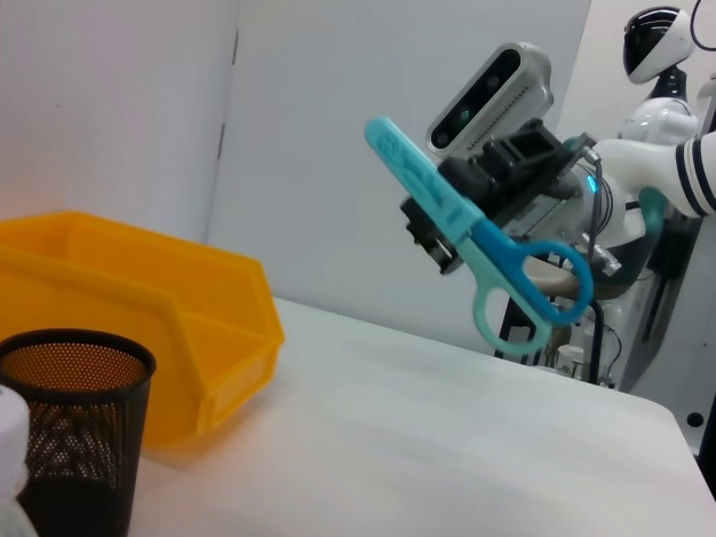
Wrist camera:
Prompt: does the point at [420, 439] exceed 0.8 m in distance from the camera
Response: nope

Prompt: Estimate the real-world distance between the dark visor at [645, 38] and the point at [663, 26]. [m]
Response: around 0.05 m

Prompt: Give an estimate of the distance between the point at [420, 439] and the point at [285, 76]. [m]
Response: around 0.49 m

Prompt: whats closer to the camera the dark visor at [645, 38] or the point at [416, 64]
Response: the point at [416, 64]

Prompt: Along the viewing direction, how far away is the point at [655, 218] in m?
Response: around 1.59 m

